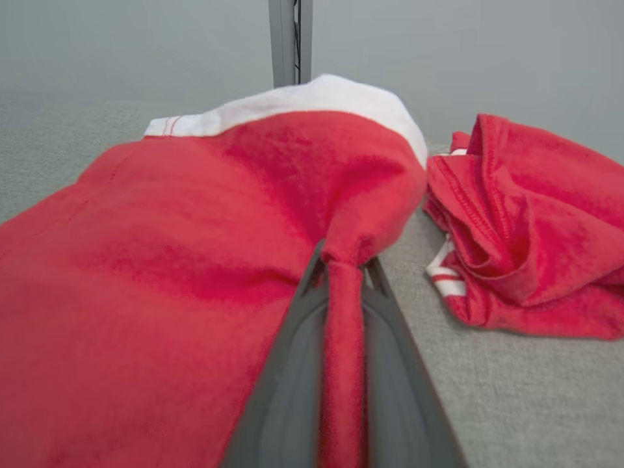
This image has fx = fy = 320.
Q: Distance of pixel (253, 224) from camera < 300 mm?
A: yep
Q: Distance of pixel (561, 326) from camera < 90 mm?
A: nope
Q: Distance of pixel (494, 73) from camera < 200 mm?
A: nope
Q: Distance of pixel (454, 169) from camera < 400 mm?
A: yep
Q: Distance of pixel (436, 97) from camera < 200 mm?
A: nope
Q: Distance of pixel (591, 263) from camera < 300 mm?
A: yep
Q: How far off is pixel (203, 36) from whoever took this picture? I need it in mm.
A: 525 mm
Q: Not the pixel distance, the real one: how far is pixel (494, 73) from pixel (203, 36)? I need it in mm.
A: 466 mm
